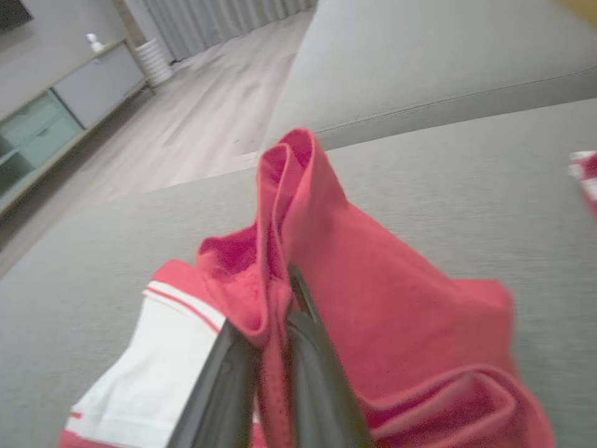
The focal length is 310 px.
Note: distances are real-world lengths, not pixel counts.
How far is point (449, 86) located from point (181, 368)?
508 mm

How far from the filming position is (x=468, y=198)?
0.848ft

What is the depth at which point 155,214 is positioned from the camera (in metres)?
0.416

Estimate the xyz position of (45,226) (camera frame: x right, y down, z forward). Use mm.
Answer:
(-1371, 10, 1525)

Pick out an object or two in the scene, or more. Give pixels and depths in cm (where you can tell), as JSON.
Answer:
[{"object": "red cloth", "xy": [343, 274]}, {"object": "low cabinet", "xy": [8, 144], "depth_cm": 161.7}]

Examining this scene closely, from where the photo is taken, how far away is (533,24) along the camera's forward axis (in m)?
0.512

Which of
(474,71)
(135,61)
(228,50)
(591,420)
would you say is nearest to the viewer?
(591,420)

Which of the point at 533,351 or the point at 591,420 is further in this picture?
the point at 533,351

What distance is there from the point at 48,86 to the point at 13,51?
17.60 inches

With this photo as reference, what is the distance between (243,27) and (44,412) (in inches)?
152.62

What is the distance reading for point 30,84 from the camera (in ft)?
6.509

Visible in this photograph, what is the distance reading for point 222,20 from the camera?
335.1 cm

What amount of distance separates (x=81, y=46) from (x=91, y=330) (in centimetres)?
306.7

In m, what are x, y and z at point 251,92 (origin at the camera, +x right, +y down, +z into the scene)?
(-0.287, -0.793, 1.897)

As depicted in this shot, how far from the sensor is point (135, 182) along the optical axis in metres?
1.521

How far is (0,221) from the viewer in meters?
1.897

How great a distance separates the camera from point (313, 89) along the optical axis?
1.987ft

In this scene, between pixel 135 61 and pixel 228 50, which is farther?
pixel 228 50
